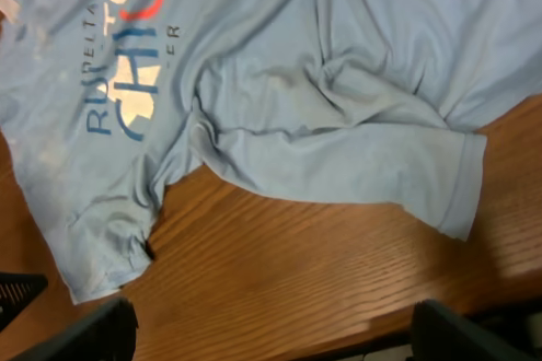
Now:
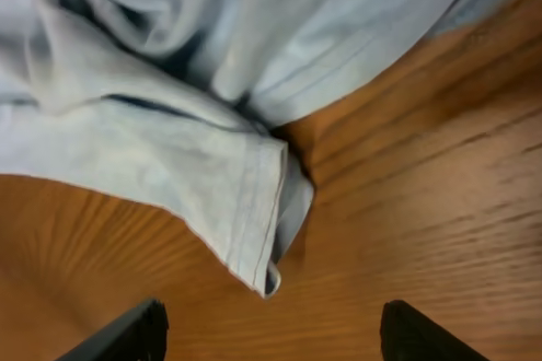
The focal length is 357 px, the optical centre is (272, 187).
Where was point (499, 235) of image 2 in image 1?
[392, 231]
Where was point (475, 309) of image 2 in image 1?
[386, 274]
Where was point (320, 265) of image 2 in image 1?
[310, 259]
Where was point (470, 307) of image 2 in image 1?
[384, 274]
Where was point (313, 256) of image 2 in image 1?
[306, 254]
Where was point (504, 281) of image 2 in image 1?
[396, 256]
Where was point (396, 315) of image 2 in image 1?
on the gripper
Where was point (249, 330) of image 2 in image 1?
[253, 322]
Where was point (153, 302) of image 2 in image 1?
on the gripper
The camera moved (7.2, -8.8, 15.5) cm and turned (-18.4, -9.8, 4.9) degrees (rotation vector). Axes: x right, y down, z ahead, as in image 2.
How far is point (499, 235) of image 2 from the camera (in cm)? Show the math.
Same point in image 1: (392, 231)
Lens distortion: small
With the camera's turn undone = (392, 231) rotated by (18.4, 9.8, -4.9) degrees = (467, 100)
Shift in y = 100 − 235 = -135 px
Pixels from centre = 100 − 187 = -87 px
Depth = (focal length × move down − pixels from centre × move ahead) / shift = (357 × (-8.8) − (-87) × 15.5) / (-135) = (-3141.6 − (-1348.5)) / (-135) = -1793.1 / (-135) = 13.3 cm
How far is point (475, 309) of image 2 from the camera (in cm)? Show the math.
Same point in image 1: (386, 274)
Lens distortion: small
With the camera's turn undone = (386, 274) rotated by (18.4, 9.8, -4.9) degrees = (457, 146)
Shift in y = 146 − 309 = -163 px
Pixels from centre = 146 − 187 = -41 px
Depth = (focal length × move down − pixels from centre × move ahead) / shift = (357 × (-8.8) − (-41) × 15.5) / (-163) = (-3141.6 − (-635.5)) / (-163) = -2506.1 / (-163) = 15.4 cm
